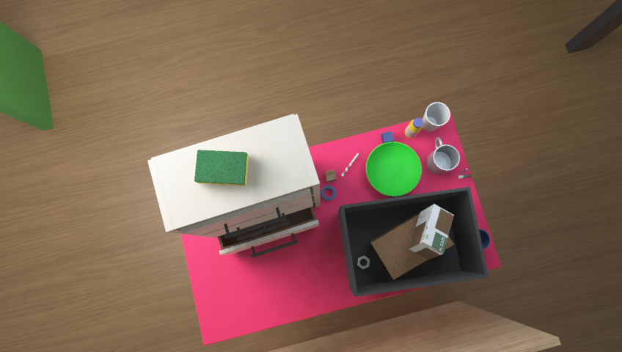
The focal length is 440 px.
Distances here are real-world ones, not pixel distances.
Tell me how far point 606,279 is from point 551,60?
112.6 centimetres

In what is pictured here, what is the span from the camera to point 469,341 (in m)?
1.40

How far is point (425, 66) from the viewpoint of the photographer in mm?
2314

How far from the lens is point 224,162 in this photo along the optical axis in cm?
98.6

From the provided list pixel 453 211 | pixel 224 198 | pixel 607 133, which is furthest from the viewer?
pixel 607 133

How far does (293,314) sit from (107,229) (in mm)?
1243

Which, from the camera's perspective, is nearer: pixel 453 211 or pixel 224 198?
pixel 224 198

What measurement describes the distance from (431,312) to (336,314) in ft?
1.45

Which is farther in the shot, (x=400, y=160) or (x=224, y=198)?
(x=400, y=160)

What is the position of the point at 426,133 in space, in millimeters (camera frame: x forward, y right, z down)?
(1536, 402, -147)

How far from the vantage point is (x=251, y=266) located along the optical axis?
1.47 m

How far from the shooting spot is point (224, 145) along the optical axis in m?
1.02

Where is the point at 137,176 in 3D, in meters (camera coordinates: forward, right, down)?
(2.252, -0.885, 0.002)

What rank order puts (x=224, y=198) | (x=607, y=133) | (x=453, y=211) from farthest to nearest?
(x=607, y=133) → (x=453, y=211) → (x=224, y=198)

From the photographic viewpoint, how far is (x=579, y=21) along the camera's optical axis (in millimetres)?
2334

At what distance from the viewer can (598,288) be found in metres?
2.10

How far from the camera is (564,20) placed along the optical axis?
92.02 inches

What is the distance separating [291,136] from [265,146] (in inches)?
2.57

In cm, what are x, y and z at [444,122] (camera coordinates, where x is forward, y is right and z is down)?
(144.6, 43.6, -17.4)

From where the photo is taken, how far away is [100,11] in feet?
7.92

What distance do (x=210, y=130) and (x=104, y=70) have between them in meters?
0.67

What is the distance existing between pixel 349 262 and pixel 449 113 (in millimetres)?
589
